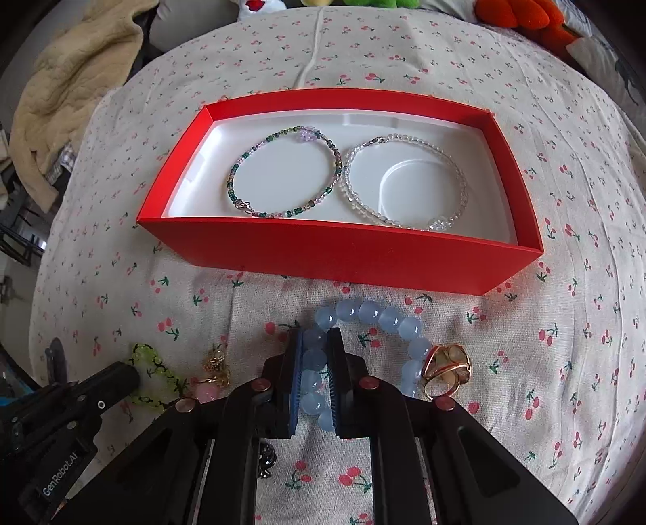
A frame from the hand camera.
whats closer to the camera the spot at (312, 320) or the red box at (339, 259)
Use a full sentence.
=> Of the two, the spot at (312, 320) and the red box at (339, 259), the one nearest the camera is the red box at (339, 259).
Compute the norm of the vector from the spot at (360, 240) to the red box at (339, 259). Use a full sentence.
=> Measured point to point, the spot at (360, 240) and the red box at (339, 259) are 2.0 cm apart.
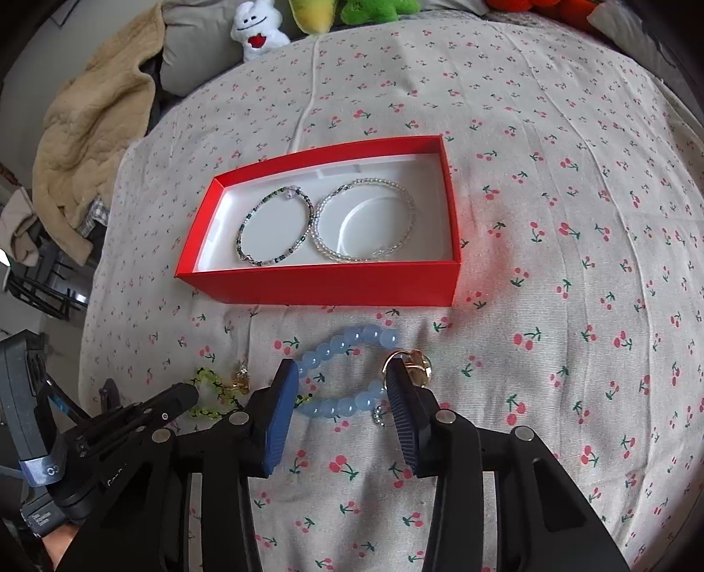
Compute the norm of the vector from the spot at (292, 474) to the spot at (407, 517). Use a full sentence.
=> Measured point to point, the spot at (292, 474) and the spot at (407, 517) are 7.7 cm apart.
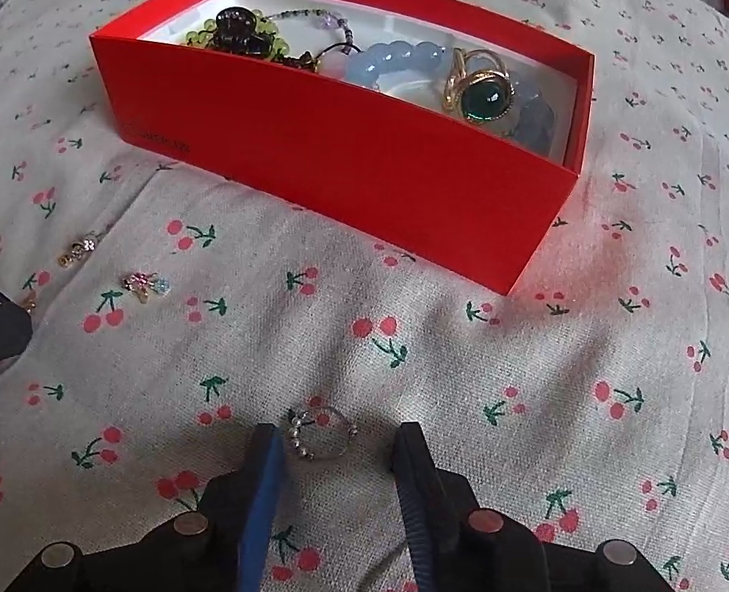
Compute the norm of the vector from the small flower stud at (145, 285) to the gold drop earring at (79, 251). Use a full sentence.
=> Measured point to point, the small flower stud at (145, 285) and the gold drop earring at (79, 251) are 3.6 cm apart.
